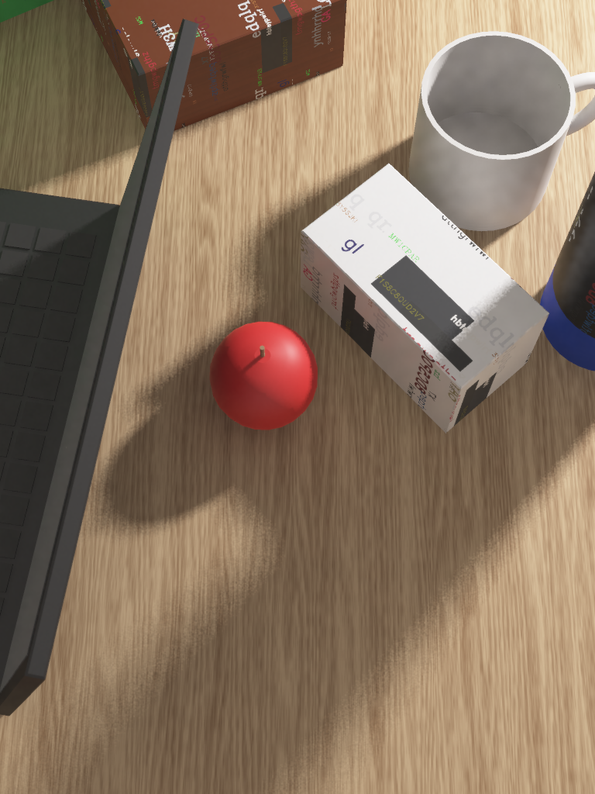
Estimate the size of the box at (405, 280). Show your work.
True size ≈ 14.3 cm
Endpoints: (332, 207), (505, 381)
Apparent size = √((505 - 332)² + (381 - 207)²) = 245 px
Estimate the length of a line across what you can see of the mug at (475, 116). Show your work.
True size ≈ 9.3 cm
Endpoints: (422, 81), (553, 167)
Apparent size = √((553 - 422)² + (167 - 81)²) = 157 px
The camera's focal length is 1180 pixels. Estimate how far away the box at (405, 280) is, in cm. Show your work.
Depth = focal length · true size / apparent size = 1180 · 14.3 / 245 = 68.9 cm
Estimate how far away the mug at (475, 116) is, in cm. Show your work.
Depth = focal length · true size / apparent size = 1180 · 9.3 / 157 = 69.9 cm
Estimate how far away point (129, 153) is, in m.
0.763
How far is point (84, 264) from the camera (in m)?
0.718
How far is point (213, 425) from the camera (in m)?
0.693
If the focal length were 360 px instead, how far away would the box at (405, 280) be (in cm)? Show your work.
Depth = focal length · true size / apparent size = 360 · 14.3 / 245 = 21.0 cm
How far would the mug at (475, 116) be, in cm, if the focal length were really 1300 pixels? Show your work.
Depth = focal length · true size / apparent size = 1300 · 9.3 / 157 = 77.0 cm
